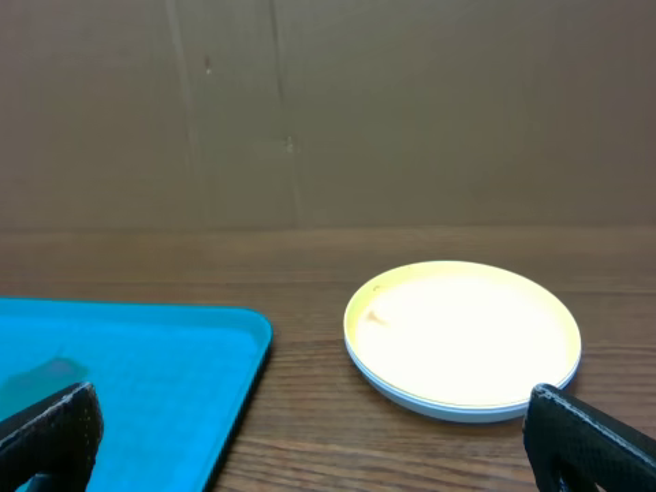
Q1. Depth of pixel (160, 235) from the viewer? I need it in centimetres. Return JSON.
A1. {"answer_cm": 67.6}

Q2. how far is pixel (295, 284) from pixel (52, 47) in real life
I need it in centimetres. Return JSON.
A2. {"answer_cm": 48.6}

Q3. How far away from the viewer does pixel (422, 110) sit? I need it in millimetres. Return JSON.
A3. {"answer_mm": 556}

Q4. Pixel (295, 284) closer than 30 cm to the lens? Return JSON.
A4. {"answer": false}

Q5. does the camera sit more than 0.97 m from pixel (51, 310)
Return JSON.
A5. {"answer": false}

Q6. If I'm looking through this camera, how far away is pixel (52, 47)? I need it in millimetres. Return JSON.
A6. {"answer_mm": 601}

